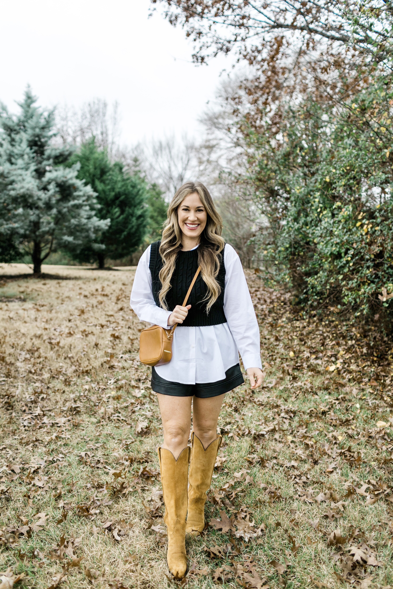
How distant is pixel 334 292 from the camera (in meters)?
7.07

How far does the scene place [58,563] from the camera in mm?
2543

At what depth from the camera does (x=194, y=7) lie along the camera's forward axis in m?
6.99

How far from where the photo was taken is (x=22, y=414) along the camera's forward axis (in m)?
4.57

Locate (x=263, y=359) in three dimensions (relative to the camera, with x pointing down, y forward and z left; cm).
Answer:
(103, 644, -107)

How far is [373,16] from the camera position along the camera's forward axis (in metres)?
4.52

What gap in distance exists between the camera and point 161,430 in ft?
14.1

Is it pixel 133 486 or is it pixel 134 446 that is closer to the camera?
pixel 133 486

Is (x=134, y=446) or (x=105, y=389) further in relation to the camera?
(x=105, y=389)

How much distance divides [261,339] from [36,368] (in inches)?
145

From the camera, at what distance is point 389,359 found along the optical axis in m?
6.00

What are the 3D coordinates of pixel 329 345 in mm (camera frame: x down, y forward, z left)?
(846, 6695, -2193)

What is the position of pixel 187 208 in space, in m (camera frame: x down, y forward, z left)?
(-0.54, 2.56, 0.06)

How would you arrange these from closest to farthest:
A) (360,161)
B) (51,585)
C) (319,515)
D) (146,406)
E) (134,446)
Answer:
1. (51,585)
2. (319,515)
3. (134,446)
4. (146,406)
5. (360,161)

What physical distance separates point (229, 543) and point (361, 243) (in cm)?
445

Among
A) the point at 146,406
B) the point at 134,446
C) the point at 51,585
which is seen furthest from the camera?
the point at 146,406

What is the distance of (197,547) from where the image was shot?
8.68ft

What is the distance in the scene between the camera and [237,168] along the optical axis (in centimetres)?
2042

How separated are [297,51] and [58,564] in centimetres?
904

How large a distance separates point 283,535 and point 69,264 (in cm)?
2328

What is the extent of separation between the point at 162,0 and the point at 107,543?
798 cm

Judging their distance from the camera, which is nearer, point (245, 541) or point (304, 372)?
point (245, 541)

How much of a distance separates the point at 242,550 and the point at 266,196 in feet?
22.4
